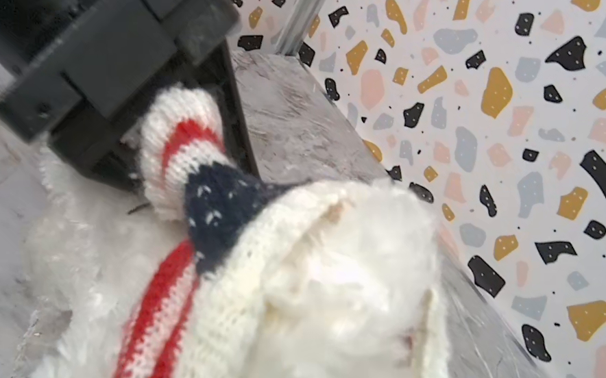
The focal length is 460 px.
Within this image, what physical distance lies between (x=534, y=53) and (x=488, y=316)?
0.328 meters

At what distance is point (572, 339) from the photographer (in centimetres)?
63.5

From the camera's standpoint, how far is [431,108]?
0.750 metres

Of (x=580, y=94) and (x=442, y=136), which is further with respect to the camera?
(x=442, y=136)

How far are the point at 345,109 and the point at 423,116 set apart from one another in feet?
0.507

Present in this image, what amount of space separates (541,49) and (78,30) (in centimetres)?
65.3

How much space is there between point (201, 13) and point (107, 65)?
0.093 ft

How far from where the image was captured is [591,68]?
0.605 m

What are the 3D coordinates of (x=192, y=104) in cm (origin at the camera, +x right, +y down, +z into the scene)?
(-3.4, -2.4, 13.7)

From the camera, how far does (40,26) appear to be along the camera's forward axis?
0.401 feet

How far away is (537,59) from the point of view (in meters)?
0.644

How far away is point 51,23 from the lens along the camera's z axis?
0.402ft

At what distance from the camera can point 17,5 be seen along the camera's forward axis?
119 mm

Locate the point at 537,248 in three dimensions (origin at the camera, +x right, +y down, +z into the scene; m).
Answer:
(0.305, 0.075, 0.659)

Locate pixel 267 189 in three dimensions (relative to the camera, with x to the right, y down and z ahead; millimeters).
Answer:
(-8, 0, 94)

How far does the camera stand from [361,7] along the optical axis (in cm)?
82.4

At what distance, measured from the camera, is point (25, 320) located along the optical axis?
32.9cm

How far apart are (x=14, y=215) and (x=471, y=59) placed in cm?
61.9

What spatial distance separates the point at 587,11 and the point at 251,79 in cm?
44.8
